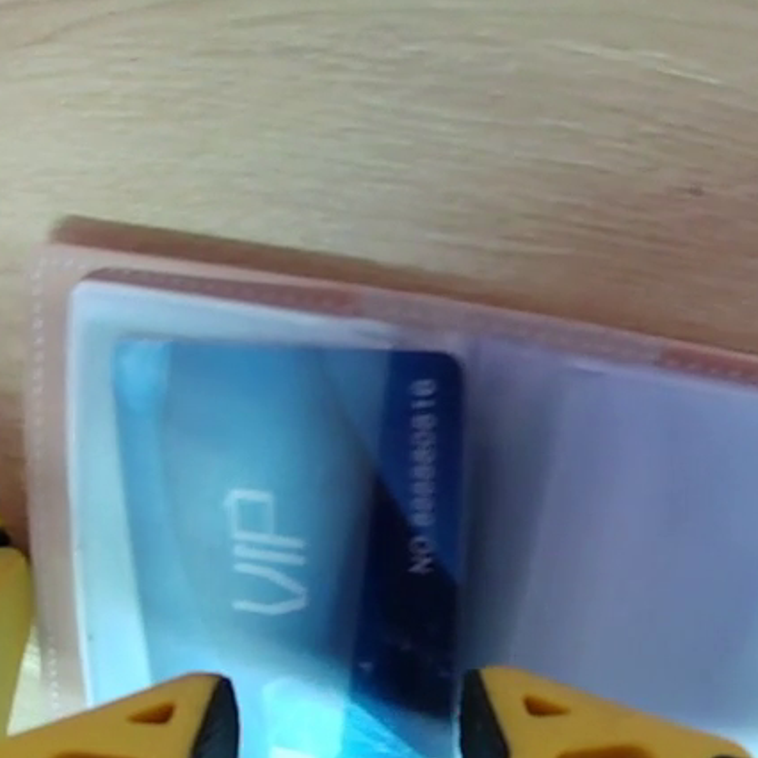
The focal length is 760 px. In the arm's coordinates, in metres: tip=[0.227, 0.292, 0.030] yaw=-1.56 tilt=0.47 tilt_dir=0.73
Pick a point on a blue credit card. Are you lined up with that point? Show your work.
Blue credit card: at (262, 518)
Where the gripper would land: (386, 653)
Error right in the picture ≈ -0.019 m
Error up in the picture ≈ 0.019 m
Picture right, in the arm's axes = (cos(yaw), sin(yaw)) = (cos(-1.56), sin(-1.56)) = (0.011, -1.000)
Picture up, in the arm's axes = (-sin(yaw), cos(yaw)) = (1.000, 0.011)
Move = error right * picture right + error up * picture up = -0.019 * (0.011, -1.000) + 0.019 * (1.000, 0.011) = (0.019, 0.019) m
Target = tip + move = (0.227, 0.292) + (0.019, 0.019) = (0.246, 0.311) m
Distance to move = sqrt(0.019^2 + 0.019^2) = 0.027 m
Lined up (within 0.02 m)? 0.027 >= 0.02, so no
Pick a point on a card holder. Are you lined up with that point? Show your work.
Card holder: at (709, 518)
Where the gripper would land: (386, 653)
Error right in the picture ≈ 0.045 m
Error up in the picture ≈ 0.021 m
Picture right, in the arm's axes = (cos(yaw), sin(yaw)) = (cos(-1.56), sin(-1.56)) = (0.011, -1.000)
Picture up, in the arm's axes = (-sin(yaw), cos(yaw)) = (1.000, 0.011)
Move = error right * picture right + error up * picture up = 0.045 * (0.011, -1.000) + 0.021 * (1.000, 0.011) = (0.021, -0.045) m
Target = tip + move = (0.227, 0.292) + (0.021, -0.045) = (0.248, 0.247) m
Distance to move = sqrt(0.021^2 + (-0.045)^2) = 0.050 m
Lined up (within 0.02 m)? 0.050 >= 0.02, so no
